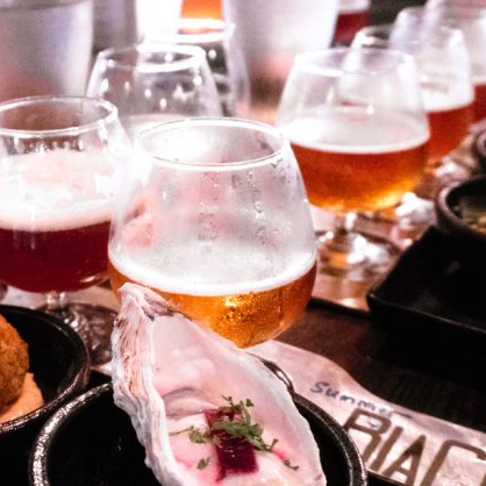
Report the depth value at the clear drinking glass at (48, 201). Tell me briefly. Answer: About 37.9 cm.
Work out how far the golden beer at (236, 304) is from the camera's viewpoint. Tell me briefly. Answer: 32.2 cm from the camera.
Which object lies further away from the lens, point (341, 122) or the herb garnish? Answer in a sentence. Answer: The farther one is point (341, 122).
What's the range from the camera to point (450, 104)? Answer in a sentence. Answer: That's 51.5 cm.
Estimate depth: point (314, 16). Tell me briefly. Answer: Estimated at 55.5 cm.
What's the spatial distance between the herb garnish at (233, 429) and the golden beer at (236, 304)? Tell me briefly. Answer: Roughly 5.5 cm.
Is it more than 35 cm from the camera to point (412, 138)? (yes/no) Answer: Yes
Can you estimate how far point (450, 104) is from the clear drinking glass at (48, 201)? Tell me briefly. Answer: ~25.4 cm
